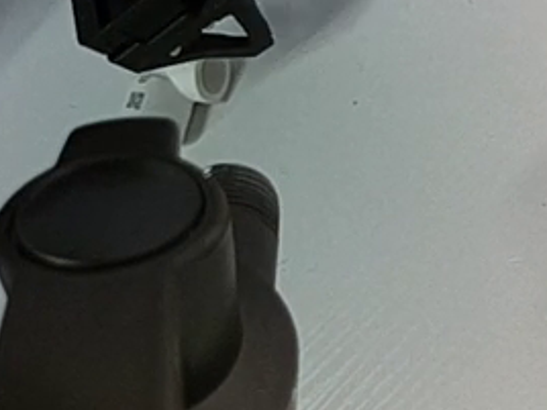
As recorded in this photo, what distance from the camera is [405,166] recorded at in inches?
12.66

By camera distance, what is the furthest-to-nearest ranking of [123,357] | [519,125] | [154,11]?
[519,125]
[154,11]
[123,357]

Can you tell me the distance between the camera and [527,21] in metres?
0.310

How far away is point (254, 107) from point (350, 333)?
0.442 feet

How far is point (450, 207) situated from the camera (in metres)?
0.306

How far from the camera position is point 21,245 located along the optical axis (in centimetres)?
6.0

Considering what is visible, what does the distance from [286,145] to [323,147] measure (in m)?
0.021

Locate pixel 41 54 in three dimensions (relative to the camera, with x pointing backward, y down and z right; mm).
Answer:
(-485, -108, -169)

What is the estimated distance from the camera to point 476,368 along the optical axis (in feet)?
0.918

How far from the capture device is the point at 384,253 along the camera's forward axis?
1.034 ft

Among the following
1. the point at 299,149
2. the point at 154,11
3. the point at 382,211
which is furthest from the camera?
the point at 299,149

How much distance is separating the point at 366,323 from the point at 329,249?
40 millimetres

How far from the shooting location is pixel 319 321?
32.0cm

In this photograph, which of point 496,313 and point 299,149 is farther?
point 299,149

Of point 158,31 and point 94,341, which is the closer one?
point 94,341

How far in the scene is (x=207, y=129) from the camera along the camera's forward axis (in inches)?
15.15

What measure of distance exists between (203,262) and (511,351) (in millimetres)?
244

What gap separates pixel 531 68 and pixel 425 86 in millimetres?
52

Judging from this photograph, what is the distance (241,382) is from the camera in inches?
2.66

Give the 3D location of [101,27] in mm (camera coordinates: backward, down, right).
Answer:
(-279, -73, -72)

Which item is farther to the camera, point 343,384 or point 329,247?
point 329,247

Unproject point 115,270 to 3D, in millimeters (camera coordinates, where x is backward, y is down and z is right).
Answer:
(-58, 6, -13)

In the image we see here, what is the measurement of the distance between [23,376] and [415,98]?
11.77 inches
